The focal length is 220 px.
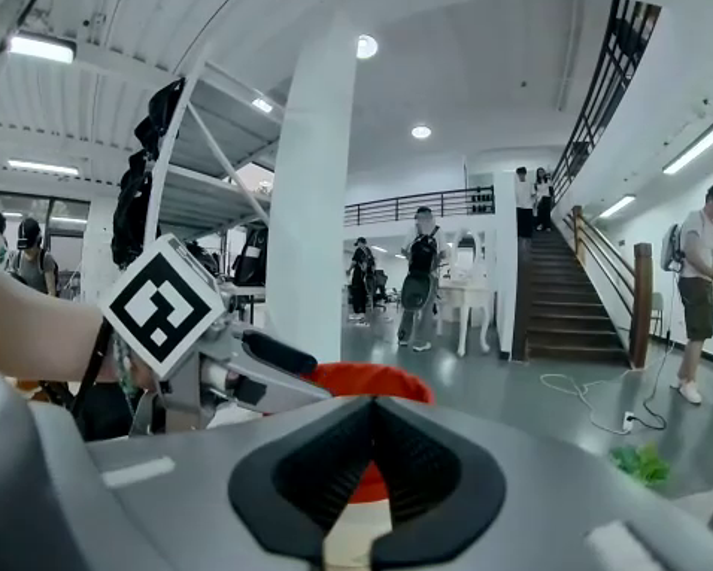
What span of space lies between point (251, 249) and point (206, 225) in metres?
0.847

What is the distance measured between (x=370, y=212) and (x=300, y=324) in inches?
242.05

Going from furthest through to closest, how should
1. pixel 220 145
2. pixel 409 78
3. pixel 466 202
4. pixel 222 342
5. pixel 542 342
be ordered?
1. pixel 466 202
2. pixel 409 78
3. pixel 542 342
4. pixel 220 145
5. pixel 222 342

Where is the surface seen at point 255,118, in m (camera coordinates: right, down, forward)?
(-0.518, -0.831, 0.935)

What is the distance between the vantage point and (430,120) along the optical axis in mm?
4900

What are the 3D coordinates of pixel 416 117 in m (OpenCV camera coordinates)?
(1.490, -4.391, 4.893)

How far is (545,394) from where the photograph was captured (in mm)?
1256

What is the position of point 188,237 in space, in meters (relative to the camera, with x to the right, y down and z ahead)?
(-1.400, -0.392, 1.640)

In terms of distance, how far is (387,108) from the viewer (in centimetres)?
474.8

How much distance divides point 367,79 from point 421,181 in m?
3.149

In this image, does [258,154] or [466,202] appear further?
[466,202]

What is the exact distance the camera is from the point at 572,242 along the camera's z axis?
3.180 m

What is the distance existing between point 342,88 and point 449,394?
206.3 centimetres

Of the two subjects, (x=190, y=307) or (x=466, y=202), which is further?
(x=466, y=202)

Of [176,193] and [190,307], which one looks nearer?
[190,307]

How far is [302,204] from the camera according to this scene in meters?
0.856

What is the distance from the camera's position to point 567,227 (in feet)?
11.060

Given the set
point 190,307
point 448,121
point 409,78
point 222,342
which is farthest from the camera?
point 448,121

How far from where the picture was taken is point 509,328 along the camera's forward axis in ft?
6.695

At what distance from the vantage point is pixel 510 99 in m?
3.642

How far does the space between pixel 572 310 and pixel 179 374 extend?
3.494 meters

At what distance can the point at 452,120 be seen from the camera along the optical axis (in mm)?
4749

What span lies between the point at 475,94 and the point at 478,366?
5743 mm
